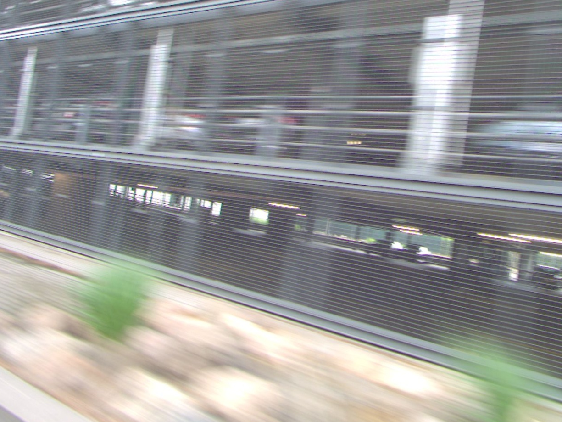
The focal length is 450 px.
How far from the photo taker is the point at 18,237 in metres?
10.7

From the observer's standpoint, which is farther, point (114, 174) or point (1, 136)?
point (1, 136)

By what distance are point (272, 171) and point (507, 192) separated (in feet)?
10.5

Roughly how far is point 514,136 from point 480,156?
2.82 ft

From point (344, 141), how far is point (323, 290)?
7.26 metres

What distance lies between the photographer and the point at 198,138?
791 cm

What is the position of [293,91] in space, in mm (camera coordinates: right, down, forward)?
(202, -1625, 6442)

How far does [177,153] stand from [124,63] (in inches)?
90.0

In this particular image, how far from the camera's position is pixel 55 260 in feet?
28.2

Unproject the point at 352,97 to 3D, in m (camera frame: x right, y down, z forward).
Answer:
(1.00, -1.50, 6.14)

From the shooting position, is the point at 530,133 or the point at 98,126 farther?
the point at 98,126

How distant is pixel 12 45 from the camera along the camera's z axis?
12.2m

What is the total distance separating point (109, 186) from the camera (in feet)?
29.8

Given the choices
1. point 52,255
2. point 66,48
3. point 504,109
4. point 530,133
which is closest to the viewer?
point 504,109

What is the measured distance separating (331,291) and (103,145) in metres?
6.63

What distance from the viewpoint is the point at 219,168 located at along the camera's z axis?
7.16m

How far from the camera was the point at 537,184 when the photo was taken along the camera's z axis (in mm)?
4510

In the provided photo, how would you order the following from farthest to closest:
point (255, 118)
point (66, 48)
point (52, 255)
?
point (66, 48) > point (52, 255) > point (255, 118)

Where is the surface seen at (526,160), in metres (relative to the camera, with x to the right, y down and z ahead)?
(2.68, -0.53, 4.64)

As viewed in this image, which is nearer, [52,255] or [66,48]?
[52,255]

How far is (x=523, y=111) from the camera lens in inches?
177

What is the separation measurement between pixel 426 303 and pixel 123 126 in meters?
8.89

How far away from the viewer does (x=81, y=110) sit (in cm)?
997
